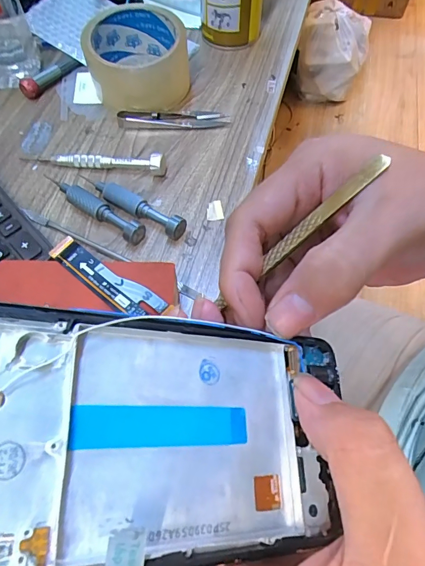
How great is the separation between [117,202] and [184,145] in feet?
0.302

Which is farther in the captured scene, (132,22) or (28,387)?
(132,22)

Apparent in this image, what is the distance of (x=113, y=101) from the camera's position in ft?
1.264

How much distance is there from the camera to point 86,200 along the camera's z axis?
318mm

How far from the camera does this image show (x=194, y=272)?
298 mm

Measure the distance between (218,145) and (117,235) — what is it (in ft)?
0.427

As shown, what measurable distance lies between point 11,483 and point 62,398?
25 mm

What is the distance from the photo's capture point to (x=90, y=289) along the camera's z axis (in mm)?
248

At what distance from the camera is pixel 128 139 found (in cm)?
37.3

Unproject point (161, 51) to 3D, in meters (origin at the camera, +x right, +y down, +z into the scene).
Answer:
(-0.053, -0.242, 0.415)

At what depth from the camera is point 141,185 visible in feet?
1.128

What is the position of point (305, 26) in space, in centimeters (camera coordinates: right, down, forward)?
(33.7, -92.6, 143.6)

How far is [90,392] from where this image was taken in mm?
123

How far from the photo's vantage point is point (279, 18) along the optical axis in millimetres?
465

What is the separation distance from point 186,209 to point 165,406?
0.725 feet

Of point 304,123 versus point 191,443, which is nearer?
point 191,443

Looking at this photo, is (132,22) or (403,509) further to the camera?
(132,22)

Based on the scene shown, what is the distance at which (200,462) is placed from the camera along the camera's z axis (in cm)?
13.1

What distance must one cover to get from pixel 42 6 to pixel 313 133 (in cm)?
127.7

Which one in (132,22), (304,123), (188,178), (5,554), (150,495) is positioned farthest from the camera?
(304,123)

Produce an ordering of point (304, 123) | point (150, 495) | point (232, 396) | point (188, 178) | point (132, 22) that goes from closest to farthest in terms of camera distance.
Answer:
point (150, 495) → point (232, 396) → point (188, 178) → point (132, 22) → point (304, 123)

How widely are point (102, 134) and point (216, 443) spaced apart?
326mm

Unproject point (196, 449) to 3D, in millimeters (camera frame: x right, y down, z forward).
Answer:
(-5, 56, 132)
